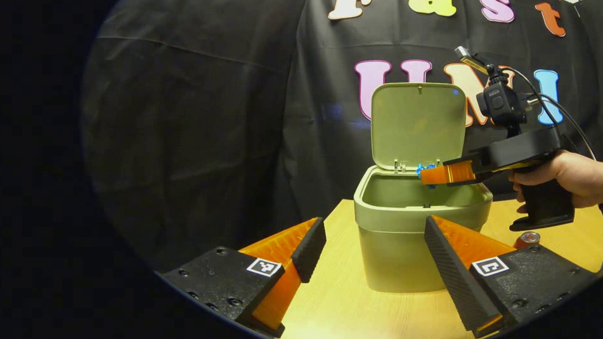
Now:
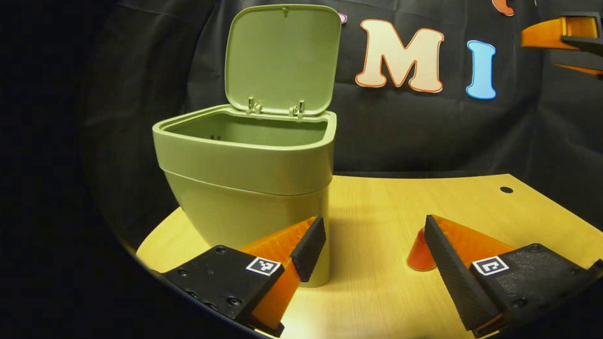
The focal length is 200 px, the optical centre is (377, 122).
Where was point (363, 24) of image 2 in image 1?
[446, 69]
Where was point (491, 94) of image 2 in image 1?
[559, 118]
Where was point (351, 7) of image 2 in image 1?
[432, 52]
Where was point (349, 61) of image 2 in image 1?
hidden
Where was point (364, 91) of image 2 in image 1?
hidden
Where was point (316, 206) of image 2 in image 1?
hidden
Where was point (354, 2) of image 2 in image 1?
[433, 46]
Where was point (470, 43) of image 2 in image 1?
[536, 73]
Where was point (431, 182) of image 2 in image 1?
[514, 204]
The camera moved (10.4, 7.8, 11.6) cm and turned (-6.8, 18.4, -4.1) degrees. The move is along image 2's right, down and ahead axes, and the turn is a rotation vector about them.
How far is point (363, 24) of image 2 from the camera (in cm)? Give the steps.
In image 1: (446, 69)
Lens distortion: too large to triangulate
Estimated depth ≈ 64.0 cm
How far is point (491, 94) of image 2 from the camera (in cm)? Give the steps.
In image 1: (559, 118)
Lens distortion: too large to triangulate
Estimated depth ≈ 74.8 cm
